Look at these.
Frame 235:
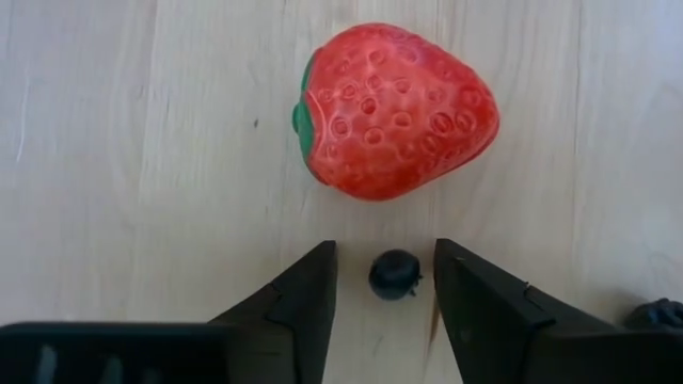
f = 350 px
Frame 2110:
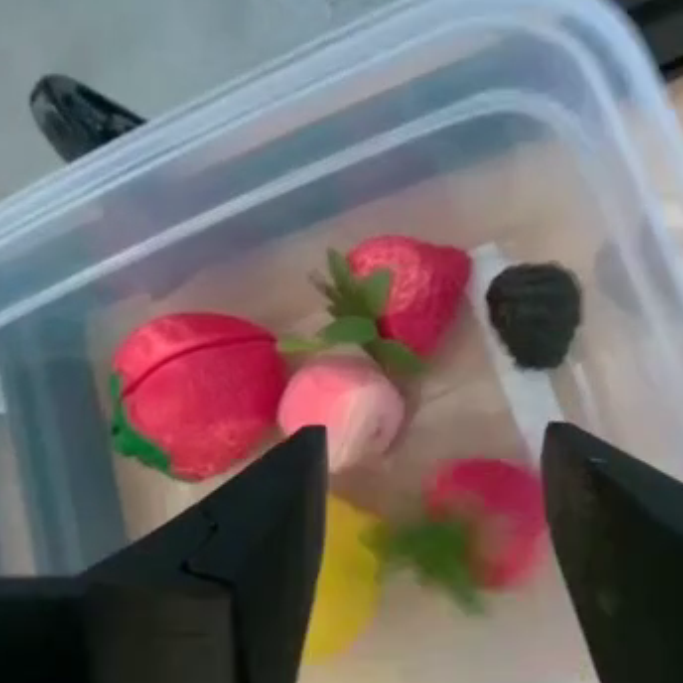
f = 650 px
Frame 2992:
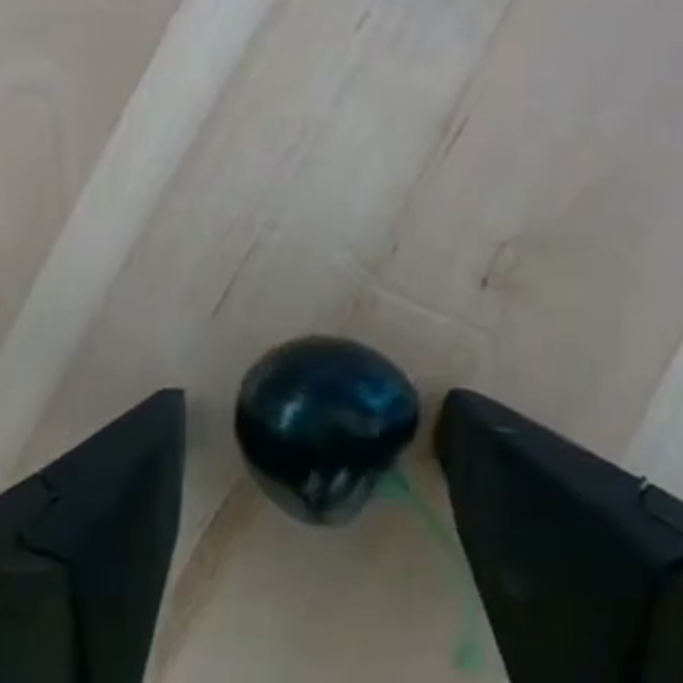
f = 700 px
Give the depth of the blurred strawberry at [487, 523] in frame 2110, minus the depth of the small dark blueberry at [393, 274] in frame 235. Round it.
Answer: 7 centimeters
